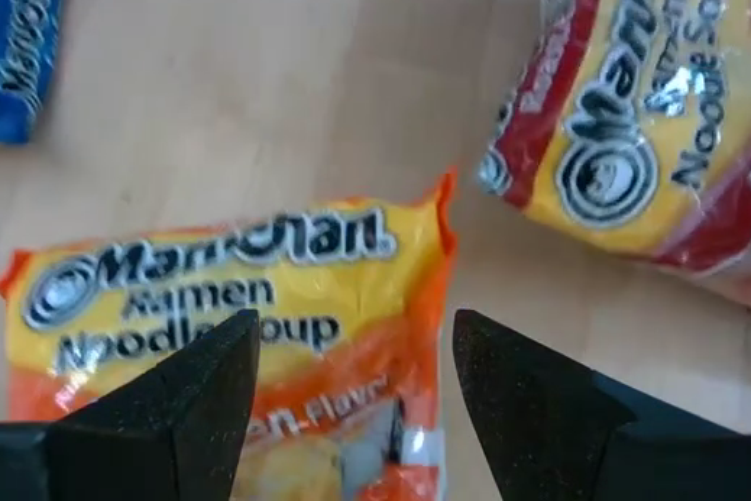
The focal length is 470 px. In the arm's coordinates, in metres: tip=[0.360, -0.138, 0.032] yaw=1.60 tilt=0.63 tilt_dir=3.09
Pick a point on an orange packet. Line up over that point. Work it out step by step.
Orange packet: at (329, 296)
Where the gripper would land: (354, 326)
Error right in the image ≈ -0.006 m
Error up in the image ≈ 0.007 m
Image right, in the arm's axes = (cos(yaw), sin(yaw)) = (cos(1.60), sin(1.60)) = (-0.029, 1.000)
Image up, in the arm's axes = (-sin(yaw), cos(yaw)) = (-1.000, -0.029)
Move = error right × image right + error up × image up = -0.006 × (-0.029, 1.000) + 0.007 × (-1.000, -0.029) = (-0.007, -0.006) m
New position = tip + move = (0.360, -0.138) + (-0.007, -0.006) = (0.353, -0.144) m
Distance to move = √((-0.007)² + (-0.006)²) = 0.009 m
Lined up already (within 0.02 m)? 0.009 < 0.02, so yes
